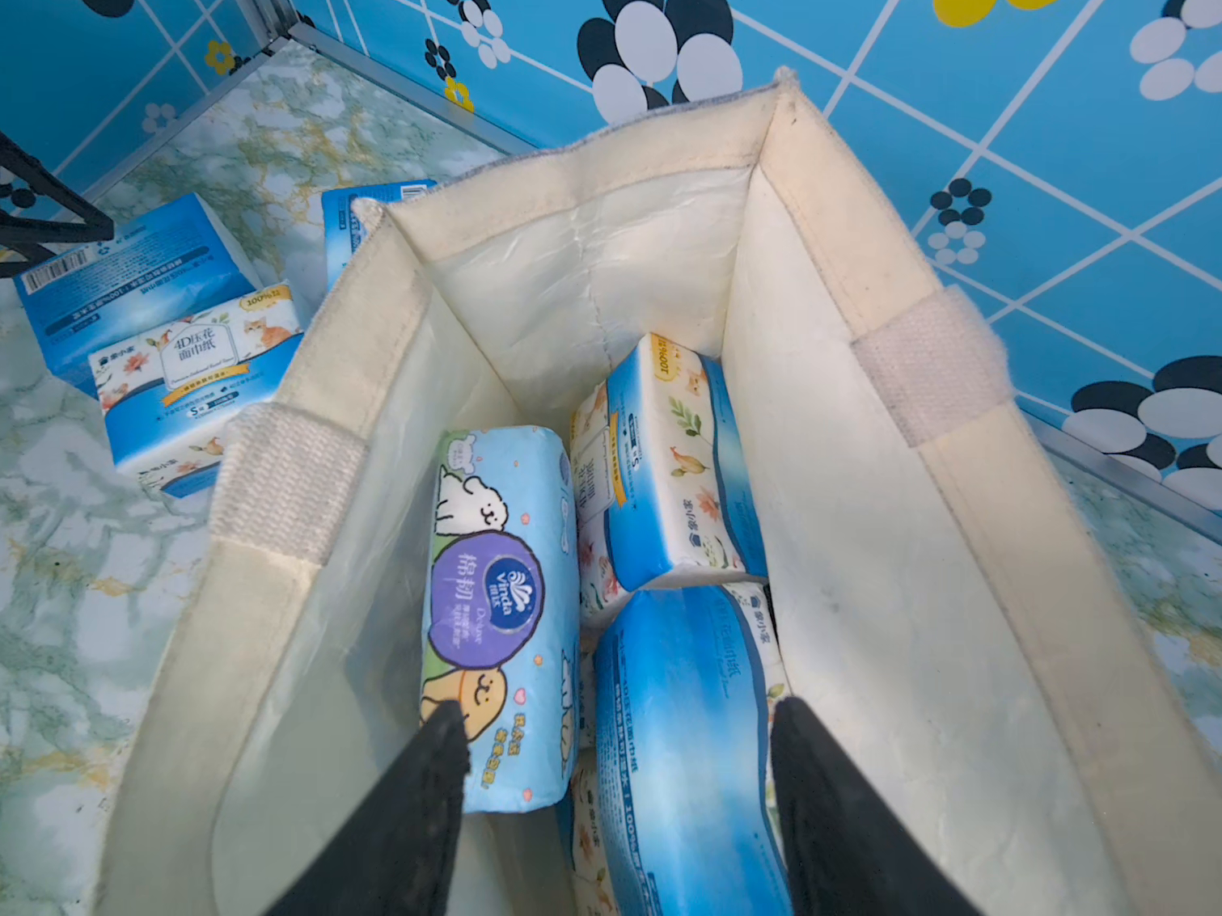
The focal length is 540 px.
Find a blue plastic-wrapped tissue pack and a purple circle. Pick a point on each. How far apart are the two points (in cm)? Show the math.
Blue plastic-wrapped tissue pack: pixel (503, 627), depth ≈ 17.6 cm
Purple circle: pixel (487, 577), depth ≈ 18.1 cm
Offset in the image plane ≈ 1.5 cm
Depth offset = 18.1 - 17.6 = 0.5 cm
Straight-line distance = sqrt(offset in the image plane^2 + depth offset^2) = sqrt(1.5^2 + 0.5^2) = 1.6 cm
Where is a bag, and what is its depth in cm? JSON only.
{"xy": [708, 226], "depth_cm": 21.6}
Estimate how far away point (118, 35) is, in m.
0.517
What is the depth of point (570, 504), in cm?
20.6
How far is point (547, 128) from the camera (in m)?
0.542
